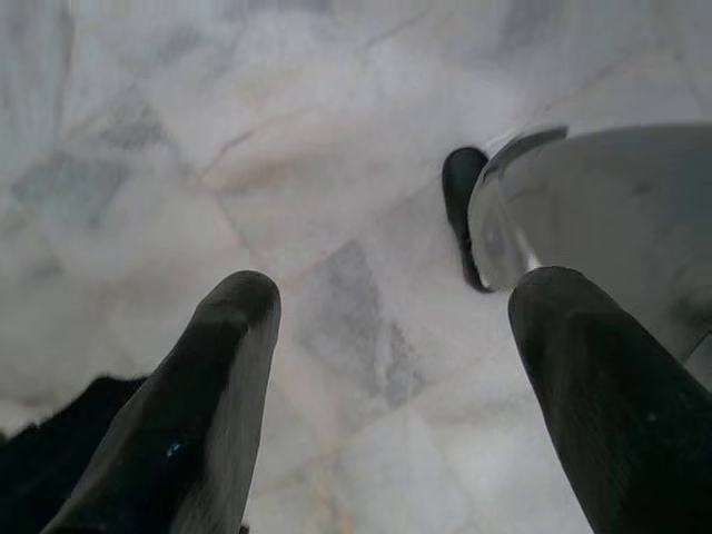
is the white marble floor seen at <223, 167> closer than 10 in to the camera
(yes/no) no
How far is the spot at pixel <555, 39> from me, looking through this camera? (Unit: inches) roughly 21.2 in
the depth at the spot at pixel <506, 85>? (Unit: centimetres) roughly 55.7 cm
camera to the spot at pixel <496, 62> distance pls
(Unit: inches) roughly 21.7 in
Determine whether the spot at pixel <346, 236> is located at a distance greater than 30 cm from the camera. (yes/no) yes
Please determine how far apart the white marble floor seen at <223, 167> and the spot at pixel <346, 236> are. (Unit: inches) roughly 7.7 in
